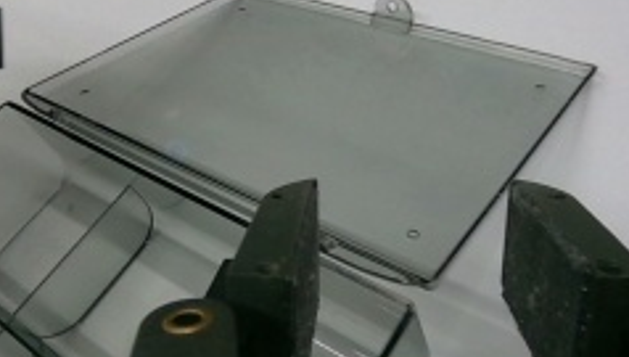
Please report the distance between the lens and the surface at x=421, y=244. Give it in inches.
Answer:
5.7 inches
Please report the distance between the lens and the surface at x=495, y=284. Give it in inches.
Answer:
6.8 inches
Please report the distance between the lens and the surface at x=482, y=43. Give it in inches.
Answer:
9.2 inches
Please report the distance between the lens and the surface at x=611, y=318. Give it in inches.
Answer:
2.7 inches
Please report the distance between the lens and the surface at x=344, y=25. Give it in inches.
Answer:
10.5 inches
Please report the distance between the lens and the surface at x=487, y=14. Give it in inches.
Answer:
9.6 inches
